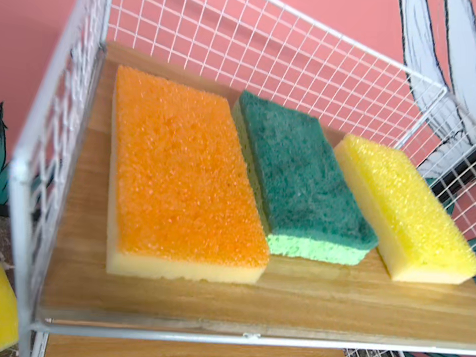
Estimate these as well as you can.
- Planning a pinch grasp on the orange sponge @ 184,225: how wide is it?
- Probably around 2.7 inches.
